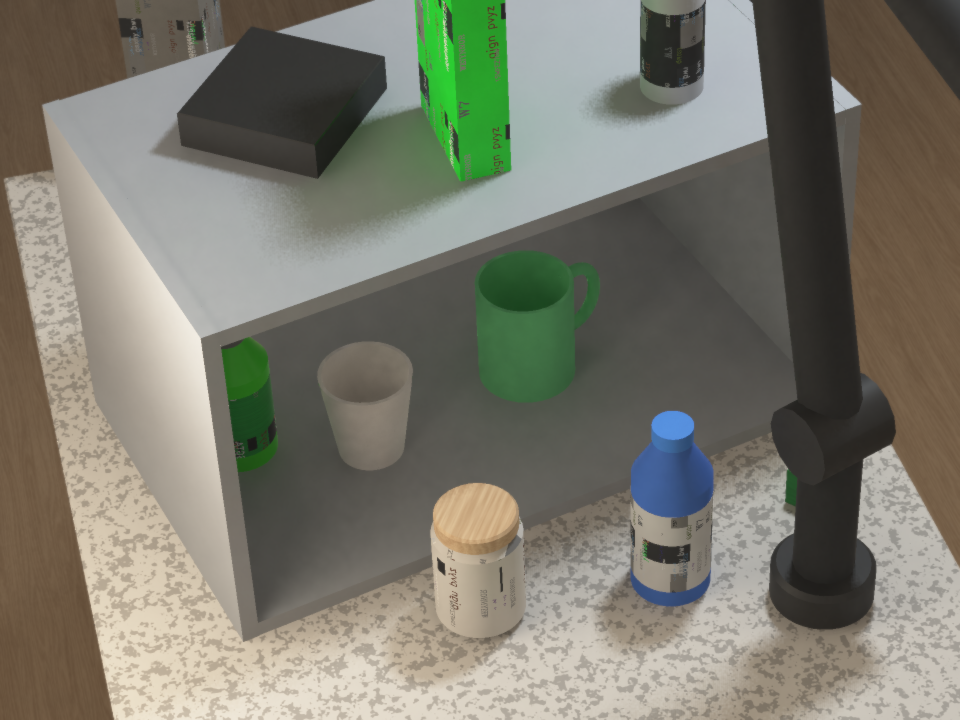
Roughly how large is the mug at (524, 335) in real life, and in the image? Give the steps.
Actual size ≈ 11.9 cm
Edges: (509, 400), (544, 253)
Size in the image = √((544 - 509)² + (400 - 253)²) = 151 px
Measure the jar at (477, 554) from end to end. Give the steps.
Actual size ≈ 11.4 cm
Edges: (475, 483), (480, 637)
Size in the image = √((480 - 475)² + (637 - 483)²) = 154 px
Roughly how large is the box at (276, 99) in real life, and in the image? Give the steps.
Actual size ≈ 11.8 cm
Edges: (203, 82), (362, 120)
Size in the image = √((362 - 203)² + (120 - 82)²) = 163 px
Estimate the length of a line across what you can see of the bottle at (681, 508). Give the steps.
Actual size ≈ 5.8 cm
Edges: (631, 508), (712, 508)
Size in the image = 712 - 631 = 81 px
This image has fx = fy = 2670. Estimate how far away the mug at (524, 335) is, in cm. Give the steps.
Distance = focal length · actual size / size in the image = 2670 · 11.9 / 151 = 210.4 cm
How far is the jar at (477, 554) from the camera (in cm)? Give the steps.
Distance = focal length · actual size / size in the image = 2670 · 11.4 / 154 = 197.6 cm
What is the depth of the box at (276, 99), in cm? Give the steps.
Distance = focal length · actual size / size in the image = 2670 · 11.8 / 163 = 193.3 cm
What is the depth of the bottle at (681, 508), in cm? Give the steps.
Distance = focal length · actual size / size in the image = 2670 · 5.8 / 81 = 191.2 cm
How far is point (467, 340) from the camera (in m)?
2.172
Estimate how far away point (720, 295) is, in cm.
220.2
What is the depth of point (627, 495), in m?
2.049
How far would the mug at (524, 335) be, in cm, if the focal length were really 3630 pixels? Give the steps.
Distance = focal length · actual size / size in the image = 3630 · 11.9 / 151 = 286.1 cm
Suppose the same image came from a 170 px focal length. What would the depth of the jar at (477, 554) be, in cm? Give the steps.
Distance = focal length · actual size / size in the image = 170 · 11.4 / 154 = 12.6 cm
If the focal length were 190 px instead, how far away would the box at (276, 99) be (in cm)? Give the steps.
Distance = focal length · actual size / size in the image = 190 · 11.8 / 163 = 13.8 cm
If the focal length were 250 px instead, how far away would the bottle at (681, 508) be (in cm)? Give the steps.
Distance = focal length · actual size / size in the image = 250 · 5.8 / 81 = 17.9 cm
